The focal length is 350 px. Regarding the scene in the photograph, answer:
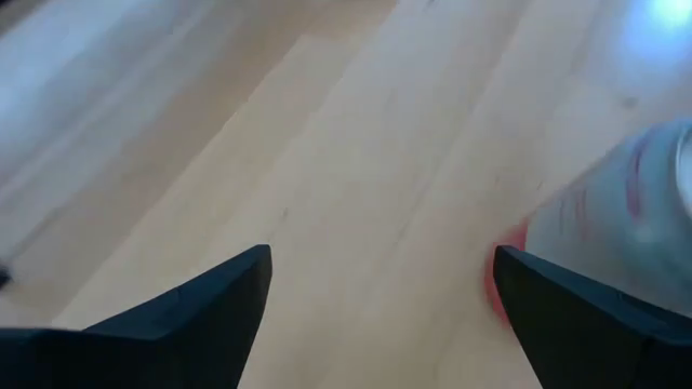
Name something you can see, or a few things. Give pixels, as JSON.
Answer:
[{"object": "can", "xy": [622, 205]}]

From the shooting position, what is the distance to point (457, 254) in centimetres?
20.0

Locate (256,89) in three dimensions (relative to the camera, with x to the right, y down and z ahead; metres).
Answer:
(-0.066, -0.078, 0.251)

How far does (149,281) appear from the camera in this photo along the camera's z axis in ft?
0.651

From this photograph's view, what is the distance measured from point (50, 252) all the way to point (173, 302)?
7.89 inches

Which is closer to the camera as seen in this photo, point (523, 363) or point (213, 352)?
point (213, 352)

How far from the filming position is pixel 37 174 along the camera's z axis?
228 millimetres

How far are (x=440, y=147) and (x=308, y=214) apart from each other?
96mm

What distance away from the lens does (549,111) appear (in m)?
0.237

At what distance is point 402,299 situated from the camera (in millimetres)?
191

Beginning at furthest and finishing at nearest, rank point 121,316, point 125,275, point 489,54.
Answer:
point 489,54, point 125,275, point 121,316

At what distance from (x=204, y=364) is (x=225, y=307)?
1.2 centimetres

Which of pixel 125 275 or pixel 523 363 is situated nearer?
pixel 523 363

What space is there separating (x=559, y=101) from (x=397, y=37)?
0.411ft

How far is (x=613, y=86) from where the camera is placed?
0.800ft

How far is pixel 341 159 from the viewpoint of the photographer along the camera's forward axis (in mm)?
226

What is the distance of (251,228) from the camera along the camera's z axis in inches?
8.24

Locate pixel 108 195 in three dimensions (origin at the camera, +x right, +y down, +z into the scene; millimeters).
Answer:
(-153, -2, 221)
